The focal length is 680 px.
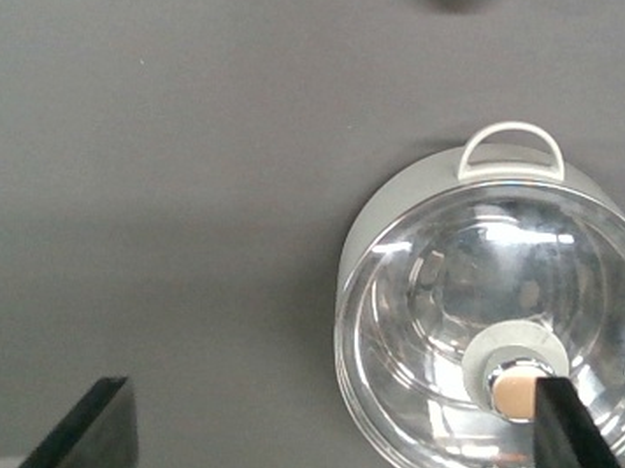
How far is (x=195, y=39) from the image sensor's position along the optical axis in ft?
1.824

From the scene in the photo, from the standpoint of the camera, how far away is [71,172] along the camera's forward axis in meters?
0.601

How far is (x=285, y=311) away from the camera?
623 millimetres

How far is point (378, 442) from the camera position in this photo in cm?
49.2

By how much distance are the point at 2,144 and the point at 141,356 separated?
224 millimetres

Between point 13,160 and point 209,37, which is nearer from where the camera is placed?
point 209,37

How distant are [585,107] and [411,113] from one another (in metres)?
0.145

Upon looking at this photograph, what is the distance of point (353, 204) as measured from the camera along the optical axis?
586mm

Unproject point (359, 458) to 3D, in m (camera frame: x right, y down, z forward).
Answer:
(0.045, 0.210, 0.663)

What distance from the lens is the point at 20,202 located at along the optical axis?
0.614m

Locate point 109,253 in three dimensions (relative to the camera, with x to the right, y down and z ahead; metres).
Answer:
(-0.178, 0.015, 0.621)

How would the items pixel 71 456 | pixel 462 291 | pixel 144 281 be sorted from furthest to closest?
pixel 144 281 → pixel 462 291 → pixel 71 456

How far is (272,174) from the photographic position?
23.03 inches

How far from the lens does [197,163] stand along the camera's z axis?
23.16 inches

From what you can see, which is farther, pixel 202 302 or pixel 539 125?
pixel 202 302

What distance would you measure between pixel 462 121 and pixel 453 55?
0.056 meters

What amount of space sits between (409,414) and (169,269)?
9.67 inches

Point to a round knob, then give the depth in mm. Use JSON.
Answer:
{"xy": [517, 390], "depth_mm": 405}
